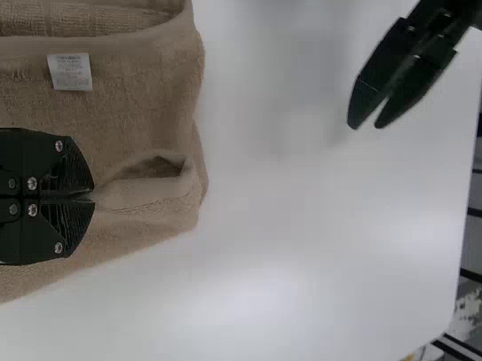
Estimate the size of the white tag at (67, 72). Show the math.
True span ~ 2.9 cm
Edges: (50, 73), (89, 71)
Span in the image = sqrt((89 - 50)**2 + (73 - 71)**2) = 39 px
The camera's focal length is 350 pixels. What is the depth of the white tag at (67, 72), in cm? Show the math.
Distance from the camera = focal length * true span / span in the image = 350 * 2.9 / 39 = 26.0 cm
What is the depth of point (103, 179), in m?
0.282
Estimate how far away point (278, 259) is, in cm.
42.1
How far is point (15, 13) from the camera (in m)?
0.248
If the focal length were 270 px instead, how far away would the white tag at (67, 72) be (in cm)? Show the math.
Distance from the camera = focal length * true span / span in the image = 270 * 2.9 / 39 = 20.1 cm
